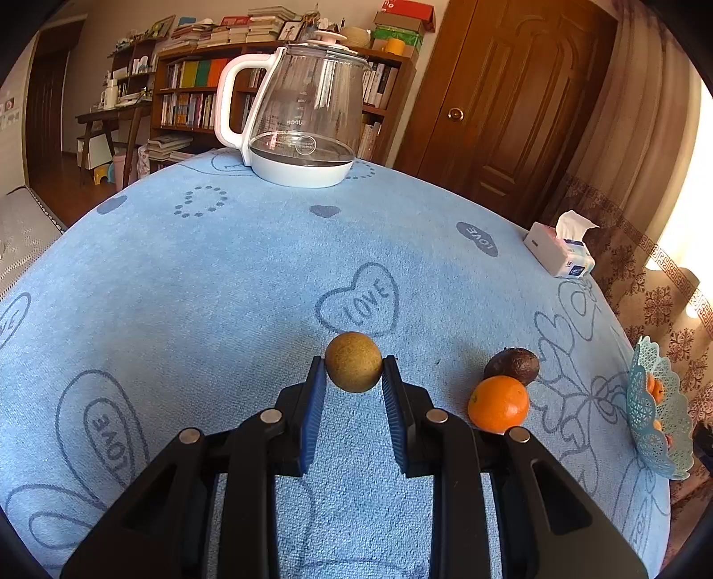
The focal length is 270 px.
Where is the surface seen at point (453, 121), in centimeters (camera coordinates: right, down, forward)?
(48.3, -82.7, 106.0)

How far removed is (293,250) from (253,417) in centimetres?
16.3

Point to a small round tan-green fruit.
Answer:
[353, 361]

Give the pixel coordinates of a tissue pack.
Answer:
[559,250]

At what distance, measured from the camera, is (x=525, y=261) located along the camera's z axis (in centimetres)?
34.5

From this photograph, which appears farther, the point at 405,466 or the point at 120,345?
the point at 120,345

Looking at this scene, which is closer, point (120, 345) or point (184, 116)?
point (120, 345)

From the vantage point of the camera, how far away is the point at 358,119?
0.32 meters

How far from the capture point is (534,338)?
0.730ft

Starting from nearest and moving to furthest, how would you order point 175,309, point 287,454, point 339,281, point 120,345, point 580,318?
1. point 287,454
2. point 120,345
3. point 175,309
4. point 339,281
5. point 580,318

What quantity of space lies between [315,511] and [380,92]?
130.0cm

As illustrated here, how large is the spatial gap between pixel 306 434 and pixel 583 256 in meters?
0.49

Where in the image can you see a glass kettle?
[302, 120]

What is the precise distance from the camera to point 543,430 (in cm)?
15.1

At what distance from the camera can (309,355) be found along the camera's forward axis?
158 millimetres

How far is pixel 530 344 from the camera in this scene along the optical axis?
0.707ft

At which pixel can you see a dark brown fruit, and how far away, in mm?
(511,365), 153 mm

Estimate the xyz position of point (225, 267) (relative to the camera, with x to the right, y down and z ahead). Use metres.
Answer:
(-0.094, -0.020, 0.186)

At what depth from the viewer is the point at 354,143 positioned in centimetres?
33.3

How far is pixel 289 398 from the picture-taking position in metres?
0.09

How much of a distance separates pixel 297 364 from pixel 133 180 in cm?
226.6
